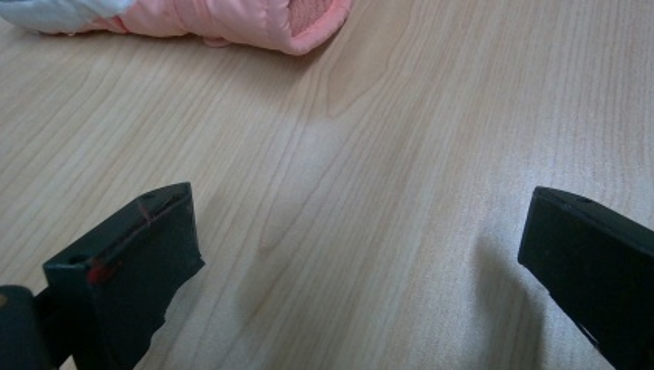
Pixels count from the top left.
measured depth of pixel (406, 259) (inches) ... 4.2
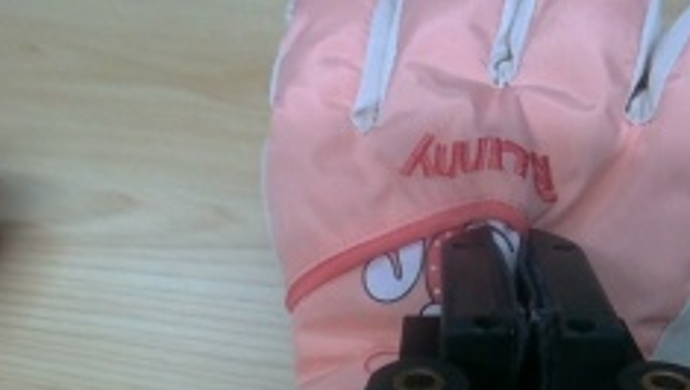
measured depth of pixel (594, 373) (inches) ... 2.8
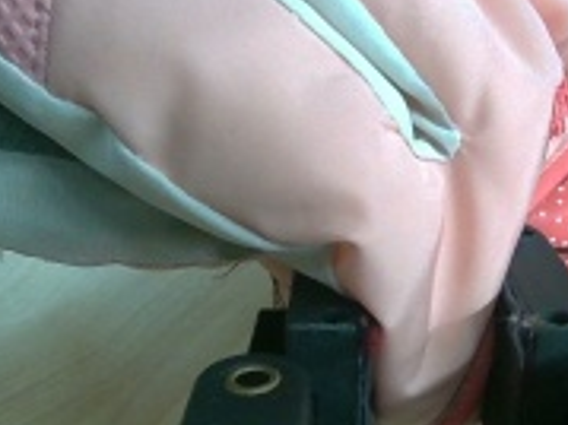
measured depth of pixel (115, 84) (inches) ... 2.9
